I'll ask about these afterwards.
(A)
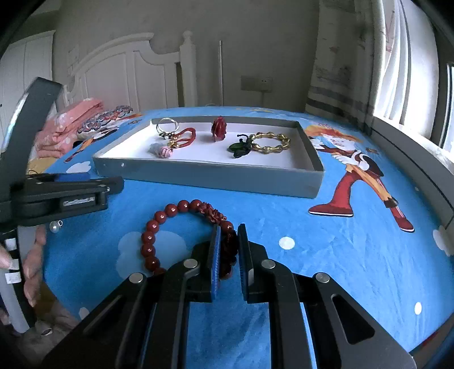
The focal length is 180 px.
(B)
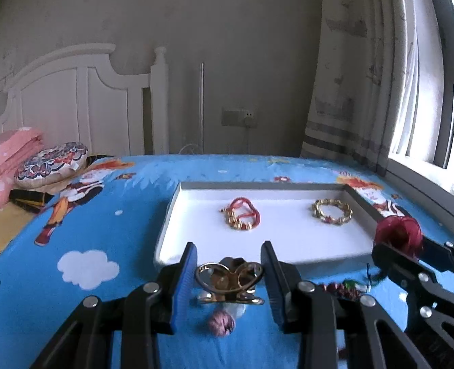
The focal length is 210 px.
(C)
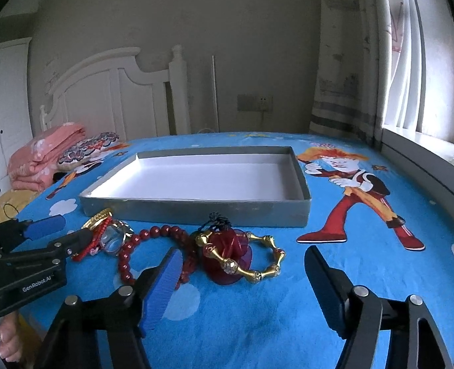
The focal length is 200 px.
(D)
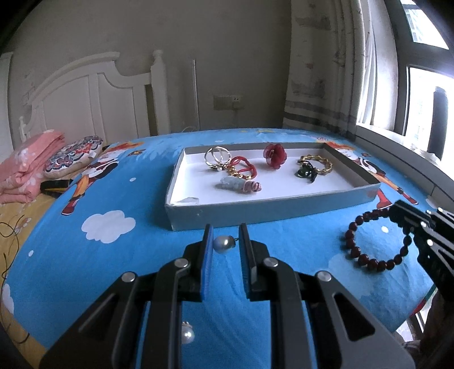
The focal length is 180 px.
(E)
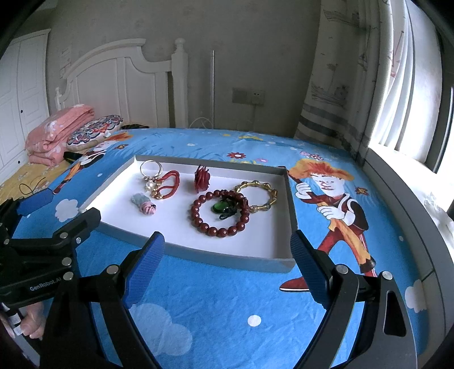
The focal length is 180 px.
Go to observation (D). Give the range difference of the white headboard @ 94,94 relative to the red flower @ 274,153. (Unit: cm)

~44.9 centimetres

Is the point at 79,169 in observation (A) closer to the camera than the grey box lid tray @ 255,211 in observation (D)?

no

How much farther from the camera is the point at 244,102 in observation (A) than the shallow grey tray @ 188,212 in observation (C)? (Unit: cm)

71.4 centimetres

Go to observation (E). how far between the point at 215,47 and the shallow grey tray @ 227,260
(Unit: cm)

~98.2 centimetres

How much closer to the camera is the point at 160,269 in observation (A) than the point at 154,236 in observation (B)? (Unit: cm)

14.2 centimetres

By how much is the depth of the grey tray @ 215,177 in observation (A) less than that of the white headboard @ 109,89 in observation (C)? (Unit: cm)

86.5 centimetres

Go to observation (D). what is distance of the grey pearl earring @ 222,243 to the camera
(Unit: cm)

~11.8 centimetres

